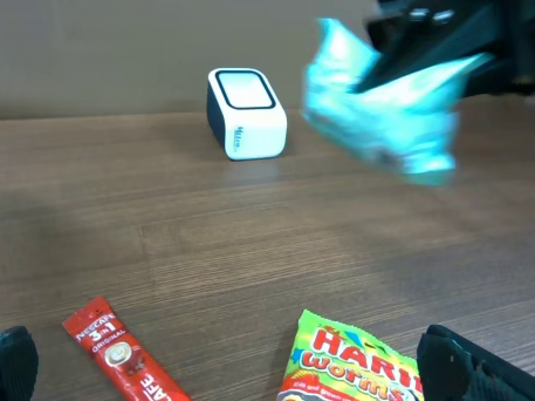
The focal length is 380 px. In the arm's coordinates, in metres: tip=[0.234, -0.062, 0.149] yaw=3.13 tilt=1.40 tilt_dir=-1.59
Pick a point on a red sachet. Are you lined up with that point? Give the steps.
Red sachet: pixel (151, 391)
Where the gripper would land if lowered straight down: below the picture
Gap right in the picture: about -0.034 m
Gap up in the picture: about 0.071 m
Picture right, in the arm's axes = (cos(yaw), sin(yaw)) = (cos(3.13), sin(3.13)) = (-1.000, 0.012)
Picture up, in the arm's axes = (-sin(yaw), cos(yaw)) = (-0.012, -1.000)
Move = gap right * picture right + gap up * picture up = -0.034 * (-1.000, 0.012) + 0.071 * (-0.012, -1.000) = (0.033, -0.071) m
Target = tip + move = (0.234, -0.062) + (0.033, -0.071) = (0.267, -0.133) m
Distance to move = sqrt(0.033^2 + (-0.071)^2) = 0.078 m
Lined up (within 0.02 m)? 0.078 >= 0.02, so no
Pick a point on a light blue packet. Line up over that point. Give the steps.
Light blue packet: pixel (392, 122)
Where the gripper would land if lowered straight down: below the picture
Gap right in the picture: about 0.090 m
Gap up in the picture: about 0.145 m
Picture right, in the arm's axes = (cos(yaw), sin(yaw)) = (cos(3.13), sin(3.13)) = (-1.000, 0.012)
Picture up, in the arm's axes = (-sin(yaw), cos(yaw)) = (-0.012, -1.000)
Move = gap right * picture right + gap up * picture up = 0.090 * (-1.000, 0.012) + 0.145 * (-0.012, -1.000) = (-0.092, -0.144) m
Target = tip + move = (0.234, -0.062) + (-0.092, -0.144) = (0.142, -0.206) m
Distance to move = sqrt((-0.092)^2 + (-0.144)^2) = 0.171 m
Already lined up (within 0.02 m)? 0.171 >= 0.02, so no
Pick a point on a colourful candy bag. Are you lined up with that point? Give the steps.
Colourful candy bag: pixel (351, 382)
Where the gripper would land if lowered straight down: below the picture
Gap right in the picture: about 0.091 m
Gap up in the picture: about 0.074 m
Picture right, in the arm's axes = (cos(yaw), sin(yaw)) = (cos(3.13), sin(3.13)) = (-1.000, 0.012)
Picture up, in the arm's axes = (-sin(yaw), cos(yaw)) = (-0.012, -1.000)
Move = gap right * picture right + gap up * picture up = 0.091 * (-1.000, 0.012) + 0.074 * (-0.012, -1.000) = (-0.092, -0.073) m
Target = tip + move = (0.234, -0.062) + (-0.092, -0.073) = (0.142, -0.135) m
Distance to move = sqrt((-0.092)^2 + (-0.073)^2) = 0.117 m
Lined up (within 0.02 m)? 0.117 >= 0.02, so no
